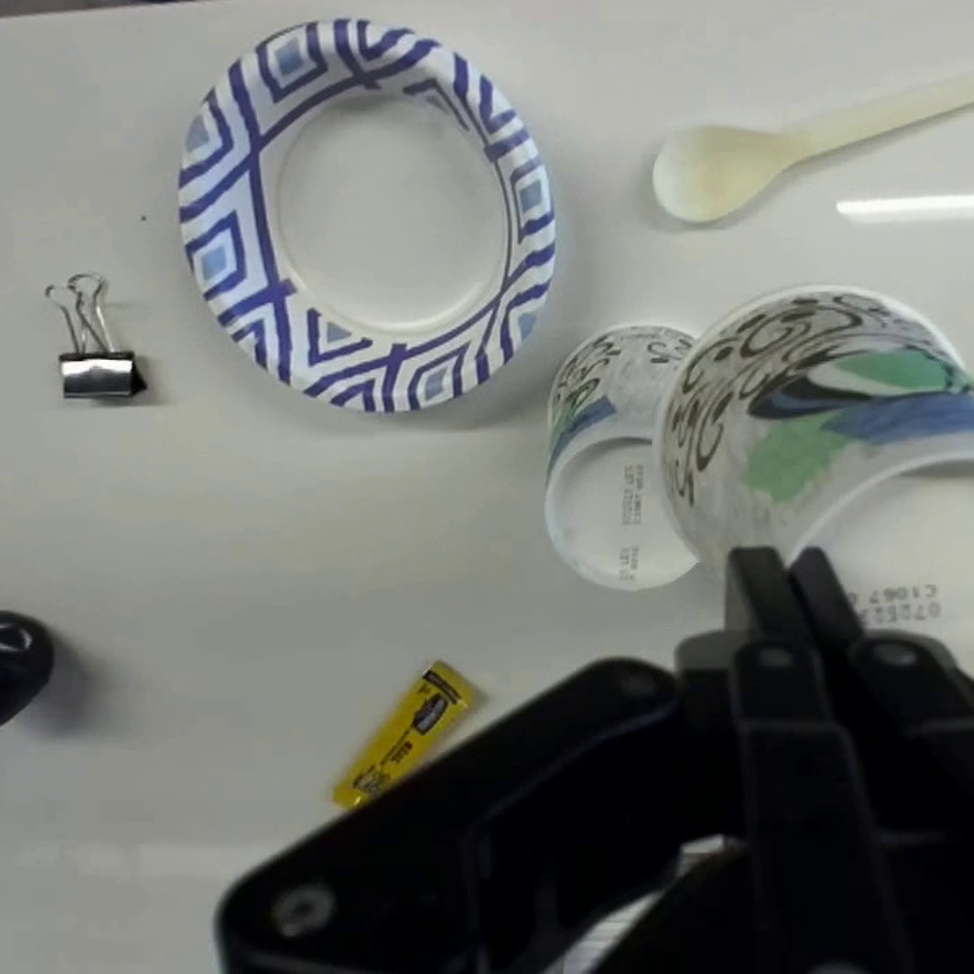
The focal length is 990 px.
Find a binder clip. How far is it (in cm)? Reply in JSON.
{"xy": [102, 376], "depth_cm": 45.1}
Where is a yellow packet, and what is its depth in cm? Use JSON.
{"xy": [405, 737], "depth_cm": 52.0}
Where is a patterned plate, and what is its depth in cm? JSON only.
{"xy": [227, 203], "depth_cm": 40.5}
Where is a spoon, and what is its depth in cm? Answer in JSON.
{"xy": [733, 171], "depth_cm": 40.0}
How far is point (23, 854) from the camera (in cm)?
58.7
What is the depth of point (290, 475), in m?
0.477
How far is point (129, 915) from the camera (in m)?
0.599
